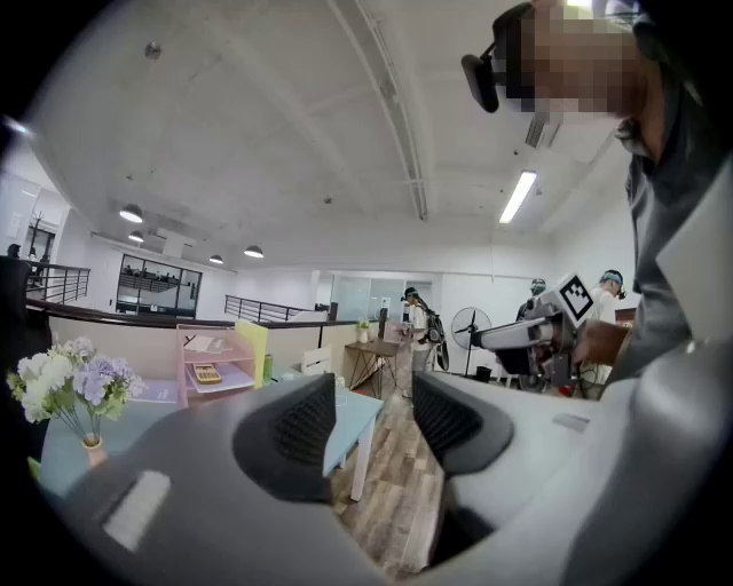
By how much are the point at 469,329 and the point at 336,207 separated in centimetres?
399.9

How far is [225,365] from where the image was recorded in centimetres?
50.0

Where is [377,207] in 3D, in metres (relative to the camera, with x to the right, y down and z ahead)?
(0.210, -2.013, 3.970)

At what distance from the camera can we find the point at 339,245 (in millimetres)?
4432

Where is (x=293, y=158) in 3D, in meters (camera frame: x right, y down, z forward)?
(-1.302, -2.284, 2.417)

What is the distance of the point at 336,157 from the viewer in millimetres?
2374

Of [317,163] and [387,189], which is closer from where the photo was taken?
[317,163]

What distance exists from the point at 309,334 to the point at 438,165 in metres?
3.049

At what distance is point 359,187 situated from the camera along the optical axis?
317.6 cm

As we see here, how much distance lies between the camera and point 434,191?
2832 mm

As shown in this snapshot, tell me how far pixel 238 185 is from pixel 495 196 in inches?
211.23

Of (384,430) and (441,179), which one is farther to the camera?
(441,179)

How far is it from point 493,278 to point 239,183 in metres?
5.873

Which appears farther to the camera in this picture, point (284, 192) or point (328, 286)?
point (328, 286)

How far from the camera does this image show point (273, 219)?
4.465 m

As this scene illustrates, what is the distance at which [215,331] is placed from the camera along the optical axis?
61.6cm

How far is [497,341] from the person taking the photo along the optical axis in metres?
0.202
